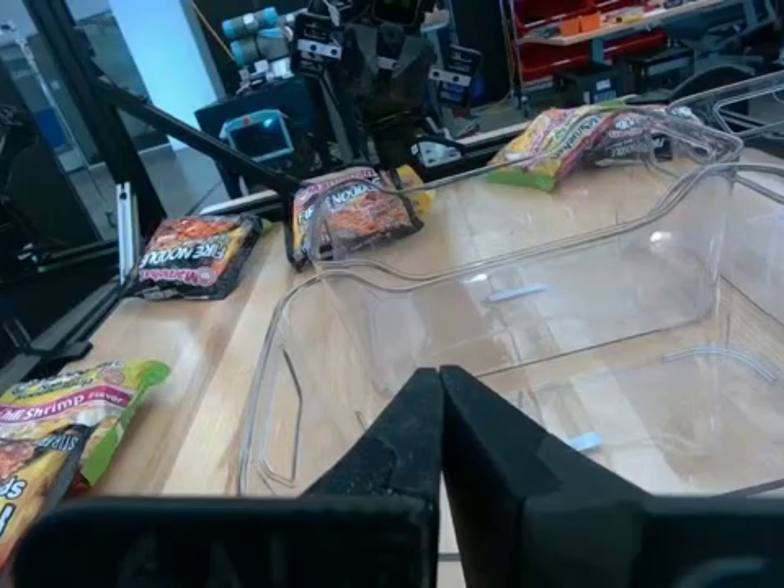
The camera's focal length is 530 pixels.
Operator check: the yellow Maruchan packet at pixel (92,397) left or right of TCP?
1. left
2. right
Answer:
1
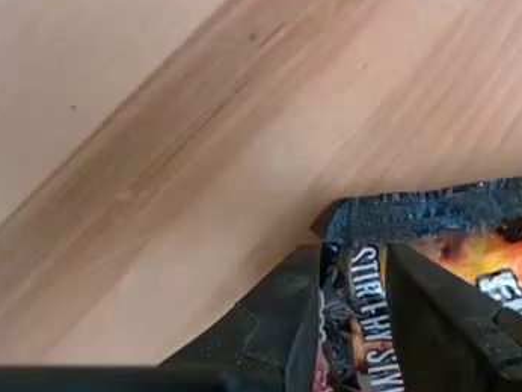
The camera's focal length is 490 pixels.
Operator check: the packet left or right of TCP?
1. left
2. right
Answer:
2
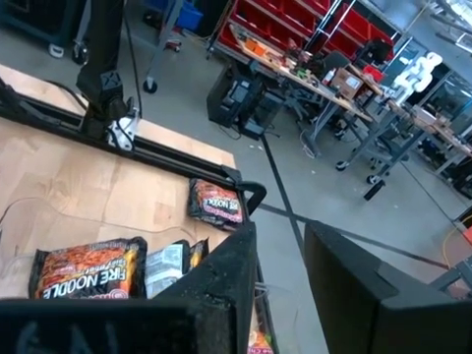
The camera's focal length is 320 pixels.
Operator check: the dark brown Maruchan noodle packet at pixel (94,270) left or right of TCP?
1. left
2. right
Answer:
1
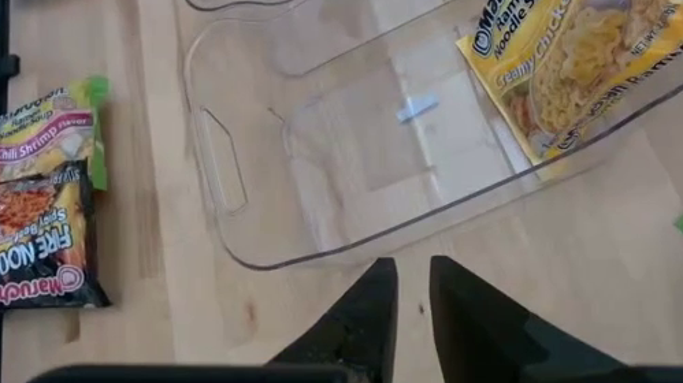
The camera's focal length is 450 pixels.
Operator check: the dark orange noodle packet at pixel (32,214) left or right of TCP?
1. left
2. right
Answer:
1
